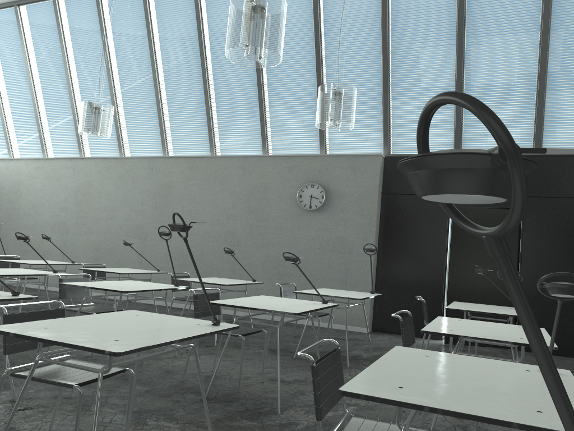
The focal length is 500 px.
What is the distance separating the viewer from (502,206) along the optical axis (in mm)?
6594

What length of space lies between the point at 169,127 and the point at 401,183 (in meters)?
4.15

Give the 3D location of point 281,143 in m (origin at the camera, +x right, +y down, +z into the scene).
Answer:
(-0.08, -1.15, 7.91)

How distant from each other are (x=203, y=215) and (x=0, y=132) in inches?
213

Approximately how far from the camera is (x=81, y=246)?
912 centimetres

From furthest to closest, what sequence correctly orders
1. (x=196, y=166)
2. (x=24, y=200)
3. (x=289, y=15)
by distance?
(x=24, y=200) > (x=196, y=166) > (x=289, y=15)

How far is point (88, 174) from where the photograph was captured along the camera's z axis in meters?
9.26

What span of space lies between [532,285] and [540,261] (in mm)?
326

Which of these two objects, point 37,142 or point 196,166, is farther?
point 37,142

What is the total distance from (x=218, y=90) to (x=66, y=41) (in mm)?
3303

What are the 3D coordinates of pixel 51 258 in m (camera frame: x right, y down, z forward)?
(-4.44, 0.81, 9.38)

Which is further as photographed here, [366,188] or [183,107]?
[183,107]

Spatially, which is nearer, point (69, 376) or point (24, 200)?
point (69, 376)

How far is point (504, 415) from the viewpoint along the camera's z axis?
1342 mm

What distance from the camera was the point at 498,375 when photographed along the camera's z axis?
71.7 inches

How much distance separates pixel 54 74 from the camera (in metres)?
9.48

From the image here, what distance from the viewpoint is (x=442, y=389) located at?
61.6 inches

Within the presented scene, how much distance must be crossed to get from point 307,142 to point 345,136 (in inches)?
24.3

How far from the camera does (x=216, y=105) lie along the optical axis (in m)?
8.26

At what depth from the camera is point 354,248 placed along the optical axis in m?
7.10

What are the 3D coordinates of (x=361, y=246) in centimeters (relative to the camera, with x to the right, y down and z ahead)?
(105, 44, 706)

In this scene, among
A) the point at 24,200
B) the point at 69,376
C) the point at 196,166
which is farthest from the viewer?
the point at 24,200

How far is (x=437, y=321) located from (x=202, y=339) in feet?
9.98
